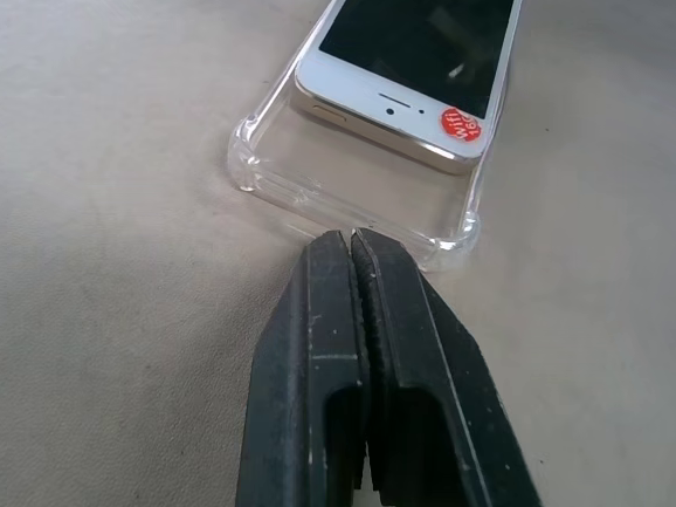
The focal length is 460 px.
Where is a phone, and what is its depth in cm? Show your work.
Pixel: (404, 63)
Edges: (322, 25), (507, 62)
Apparent span = sqrt((507 - 322)^2 + (62 - 25)^2) = 189 px
Physical span: about 5.8 cm
Distance from the camera = focal length * physical span / apparent span = 460 * 5.8 / 189 = 14.1 cm
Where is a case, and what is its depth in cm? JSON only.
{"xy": [321, 171], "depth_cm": 11.8}
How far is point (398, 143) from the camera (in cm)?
12.1
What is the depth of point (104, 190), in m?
0.11
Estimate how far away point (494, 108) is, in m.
0.13
